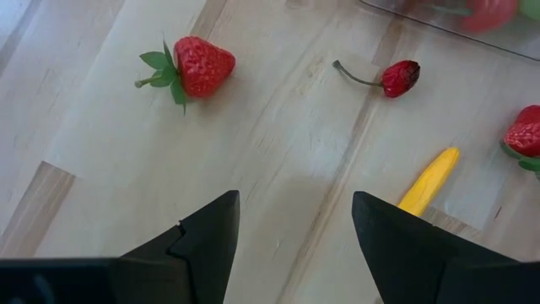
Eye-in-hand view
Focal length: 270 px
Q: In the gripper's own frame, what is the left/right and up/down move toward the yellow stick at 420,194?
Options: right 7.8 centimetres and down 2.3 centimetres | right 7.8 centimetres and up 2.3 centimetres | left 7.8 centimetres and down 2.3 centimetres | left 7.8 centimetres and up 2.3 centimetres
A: right 7.8 centimetres and down 2.3 centimetres
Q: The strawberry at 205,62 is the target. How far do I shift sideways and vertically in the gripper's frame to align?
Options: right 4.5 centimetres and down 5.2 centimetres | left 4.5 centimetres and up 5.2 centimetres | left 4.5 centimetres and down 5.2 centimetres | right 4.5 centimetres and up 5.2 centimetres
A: left 4.5 centimetres and up 5.2 centimetres
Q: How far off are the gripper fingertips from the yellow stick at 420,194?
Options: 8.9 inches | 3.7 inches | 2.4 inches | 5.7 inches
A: 3.7 inches
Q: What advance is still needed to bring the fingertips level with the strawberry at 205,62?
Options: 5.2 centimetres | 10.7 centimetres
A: 5.2 centimetres
